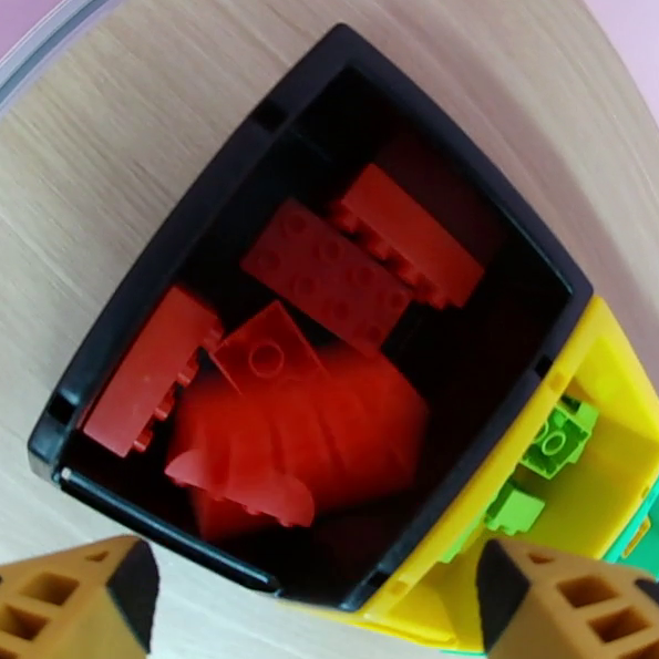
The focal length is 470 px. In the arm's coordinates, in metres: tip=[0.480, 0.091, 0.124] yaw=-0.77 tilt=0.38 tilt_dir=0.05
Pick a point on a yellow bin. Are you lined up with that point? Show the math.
Yellow bin: at (425, 605)
Where the gripper would land: (259, 431)
Gap right in the picture ≈ 0.089 m
Gap up in the picture ≈ -0.123 m
Picture right, in the arm's axes = (cos(yaw), sin(yaw)) = (cos(-0.77), sin(-0.77)) = (0.718, -0.696)
Picture up, in the arm's axes = (-sin(yaw), cos(yaw)) = (0.696, 0.718)
Move = gap right · picture right + gap up · picture up = 0.089 · (0.718, -0.696) + (-0.123) · (0.696, 0.718) = (-0.022, -0.150) m
Target = tip + move = (0.480, 0.091) + (-0.022, -0.150) = (0.458, -0.059) m
Distance to move = √((-0.022)² + (-0.150)²) = 0.152 m
Lined up (within 0.02 m)? 0.152 ≥ 0.02, so no
